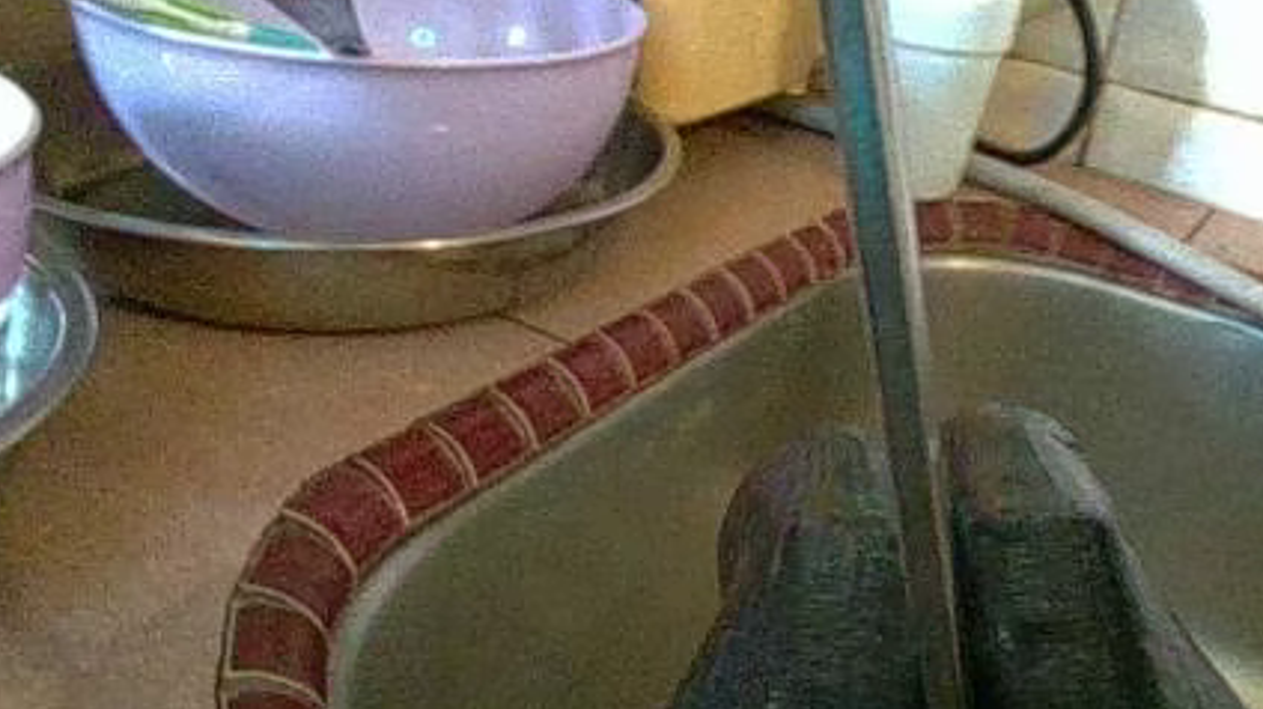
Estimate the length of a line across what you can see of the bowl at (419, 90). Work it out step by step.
Real size ≈ 12.1 cm
Edge pixels: (99, 90), (627, 90)
Size in the image = 627 - 99 = 528 px
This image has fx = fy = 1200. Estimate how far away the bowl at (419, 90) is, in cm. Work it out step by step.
Depth = focal length · real size / size in the image = 1200 · 12.1 / 528 = 27.5 cm
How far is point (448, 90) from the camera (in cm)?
26.7
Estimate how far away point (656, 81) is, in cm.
38.3
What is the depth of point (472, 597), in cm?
25.5
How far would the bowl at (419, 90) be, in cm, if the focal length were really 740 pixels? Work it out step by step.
Depth = focal length · real size / size in the image = 740 · 12.1 / 528 = 17.0 cm
